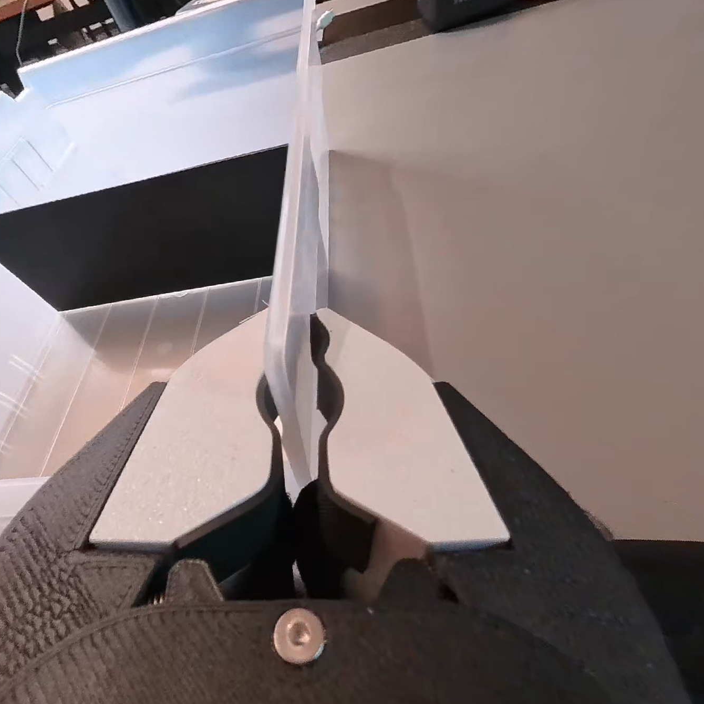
> hey which is further back, the surface at [49, 543] or the surface at [154, 360]
Answer in a sentence.
Between the surface at [154, 360] and the surface at [49, 543], the one that lies farther from the camera is the surface at [154, 360].
> What depth does the camera see the surface at [509, 169] at? Give it in inches. Answer in a sentence.
From the lens, the surface at [509, 169] is about 10.5 in away.
> how far is the surface at [187, 548] from the surface at [49, 543] in real life
Give it in inches. Answer in a sentence.
The direct distance between the surface at [49, 543] and the surface at [187, 548] works out to 0.8 in.
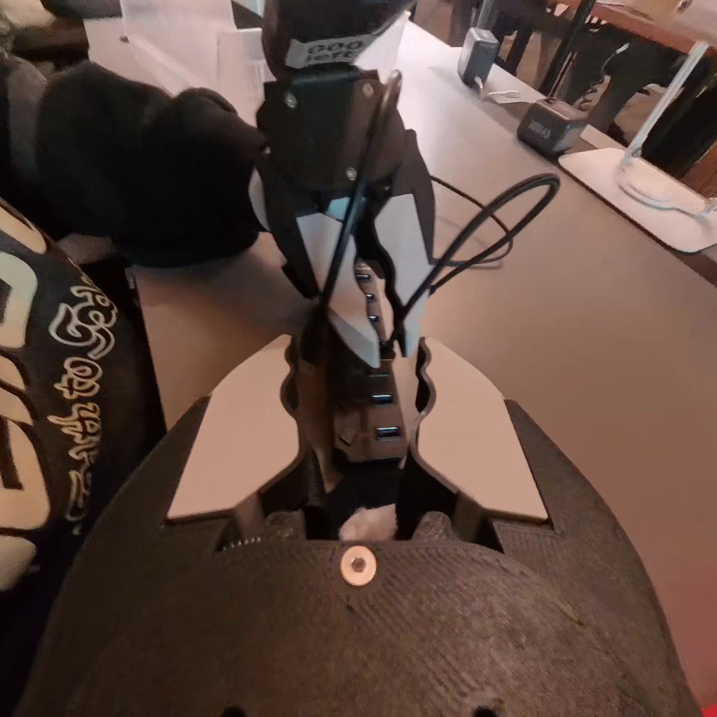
> hey which is further back, the surface at [239, 184] or the surface at [680, 254]
Answer in a sentence.
Between the surface at [680, 254] and the surface at [239, 184], the one that lies farther from the camera is the surface at [680, 254].
> What depth does the camera see the surface at [391, 188] at? Give it in inches. Answer in a sentence.
From the lens, the surface at [391, 188] is about 6.5 in away.
> how far is the surface at [145, 268] from the surface at [239, 184] in real life
Give it in inches. Answer in a sentence.
The direct distance between the surface at [239, 184] and the surface at [145, 268] works out to 4.5 in.
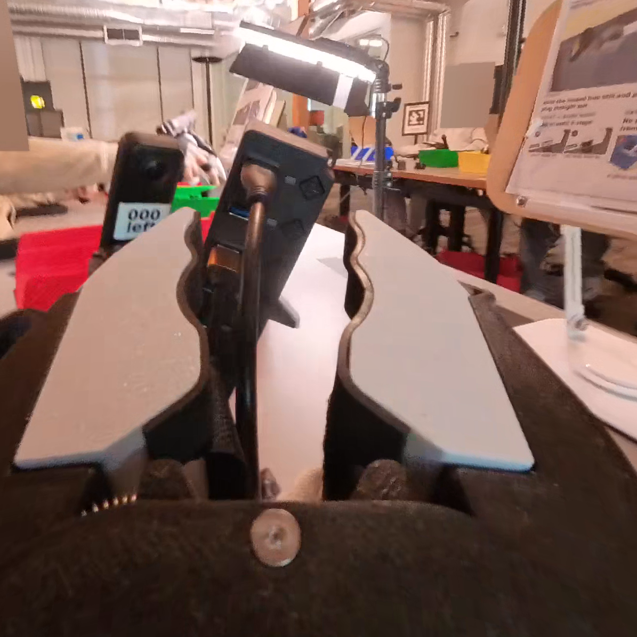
> hey which is further back, the surface at [464, 586] or the surface at [266, 494]
Answer in a sentence.
Between the surface at [266, 494] and the surface at [464, 586], the one that lies farther from the camera is the surface at [266, 494].
> What depth does the camera see the surface at [190, 350] at? Give it in inches. Answer in a sentence.
From the lens, the surface at [190, 350] is about 3.1 in away.
> how far is the surface at [414, 263] from the surface at [464, 586] in real life
Give it in inches. Answer in a sentence.
The direct distance between the surface at [464, 586] and the surface at [414, 263] works out to 2.6 in.
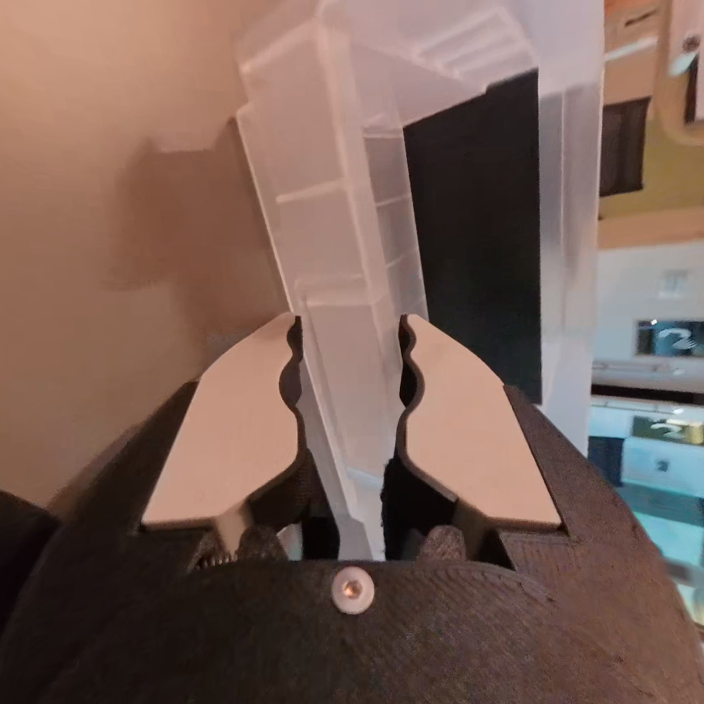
> hey which is further back, the surface at [27, 225] or the surface at [206, 247]
Answer in a sentence.
Between the surface at [206, 247] and the surface at [27, 225], the one that lies farther from the camera is the surface at [206, 247].
> What depth does the camera see the surface at [113, 506] at? Give it in inches. Answer in a sentence.
From the lens, the surface at [113, 506] is about 2.6 in away.
> how far is the surface at [510, 312] from the surface at [113, 506] in real life
Give it in inches. Answer in a sentence.
The direct distance between the surface at [113, 506] and the surface at [510, 312] works out to 8.2 in.
